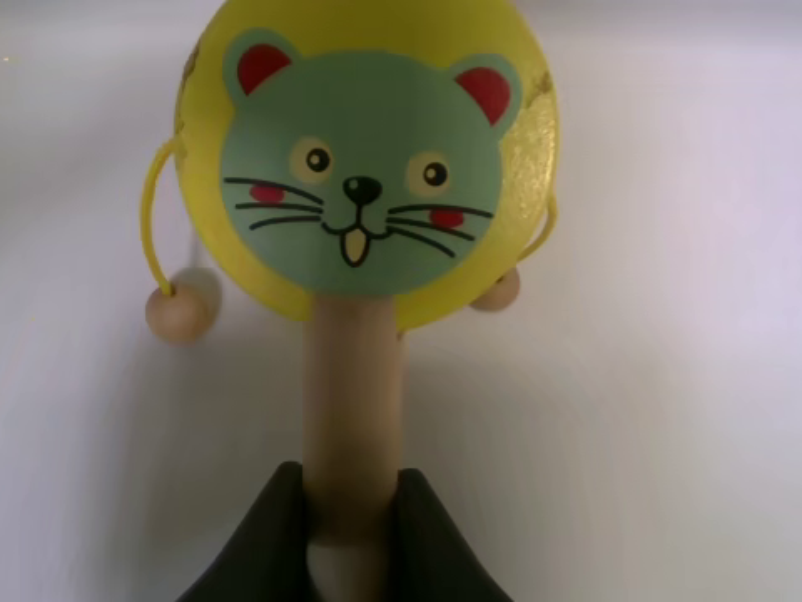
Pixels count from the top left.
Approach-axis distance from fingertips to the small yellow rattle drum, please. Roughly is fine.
1 cm
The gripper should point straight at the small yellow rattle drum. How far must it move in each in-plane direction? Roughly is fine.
right: 0 cm, up: 6 cm
